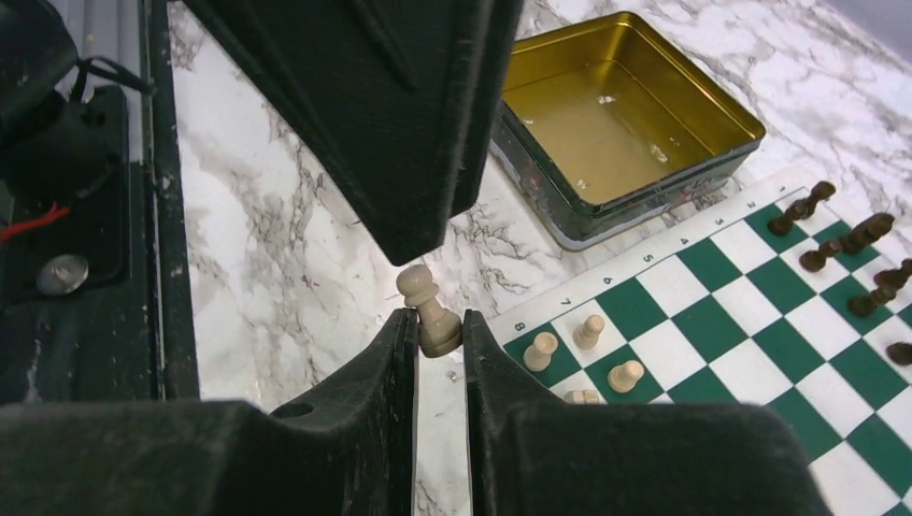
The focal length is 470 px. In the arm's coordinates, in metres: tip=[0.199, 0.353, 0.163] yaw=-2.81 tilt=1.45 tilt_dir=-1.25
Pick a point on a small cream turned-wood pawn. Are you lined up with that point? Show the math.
Small cream turned-wood pawn: at (438, 319)
Where the gripper would land if lowered vertically: (442, 320)
Error right in the image ≈ -0.001 m
Error up in the image ≈ -0.003 m
Image right, in the arm's axes = (cos(yaw), sin(yaw)) = (cos(-2.81), sin(-2.81)) = (-0.946, -0.326)
Image up, in the arm's axes = (-sin(yaw), cos(yaw)) = (0.326, -0.946)
Move = error right × image right + error up × image up = -0.001 × (-0.946, -0.326) + (-0.003) × (0.326, -0.946) = (0.000, 0.003) m
New position = tip + move = (0.199, 0.353) + (0.000, 0.003) = (0.199, 0.356) m
Distance to move = √(0.000² + 0.003²) = 0.003 m
Lined up (within 0.02 m)? 0.003 < 0.02, so yes
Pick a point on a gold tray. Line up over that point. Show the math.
Gold tray: at (628, 117)
Where the gripper would land if lowered vertically: (442, 320)
Error right in the image ≈ 0.167 m
Error up in the image ≈ 0.266 m
Image right, in the arm's axes = (cos(yaw), sin(yaw)) = (cos(-2.81), sin(-2.81)) = (-0.946, -0.326)
Image up, in the arm's axes = (-sin(yaw), cos(yaw)) = (0.326, -0.946)
Move = error right × image right + error up × image up = 0.167 × (-0.946, -0.326) + 0.266 × (0.326, -0.946) = (-0.071, -0.306) m
New position = tip + move = (0.199, 0.353) + (-0.071, -0.306) = (0.128, 0.047) m
Distance to move = √((-0.071)² + (-0.306)²) = 0.314 m
Lined up before the move (within 0.02 m)? 0.314 ≥ 0.02, so no
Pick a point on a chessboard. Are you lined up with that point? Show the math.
Chessboard: at (739, 328)
Where the gripper would land if lowered vertically: (442, 320)
Error right in the image ≈ 0.206 m
Error up in the image ≈ 0.067 m
Image right, in the arm's axes = (cos(yaw), sin(yaw)) = (cos(-2.81), sin(-2.81)) = (-0.946, -0.326)
Image up, in the arm's axes = (-sin(yaw), cos(yaw)) = (0.326, -0.946)
Move = error right × image right + error up × image up = 0.206 × (-0.946, -0.326) + 0.067 × (0.326, -0.946) = (-0.173, -0.131) m
New position = tip + move = (0.199, 0.353) + (-0.173, -0.131) = (0.026, 0.222) m
Distance to move = √((-0.173)² + (-0.131)²) = 0.217 m
Lined up (within 0.02 m)? 0.217 ≥ 0.02, so no
